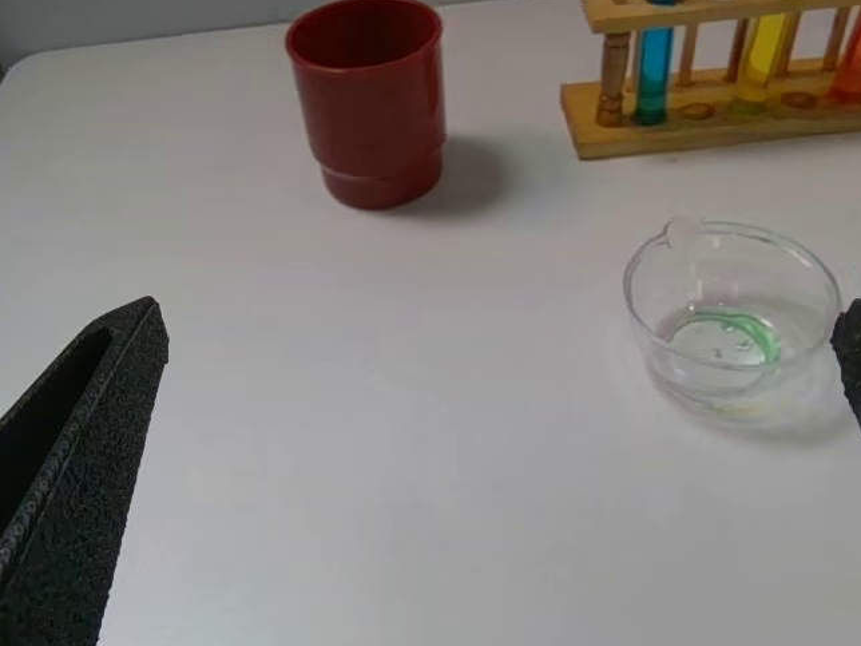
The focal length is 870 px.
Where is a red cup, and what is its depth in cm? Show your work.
Position in the image: (364, 42)
Opposite edges: (304, 118), (442, 85)
Size in the image = sqrt((442 - 304)**2 + (118 - 85)**2) = 142 px
Physical size ~ 7.3 cm
Depth = focal length * physical size / size in the image = 870 * 7.3 / 142 = 44.7 cm
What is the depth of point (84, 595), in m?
0.096
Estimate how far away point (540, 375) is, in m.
0.393
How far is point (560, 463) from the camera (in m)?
0.360
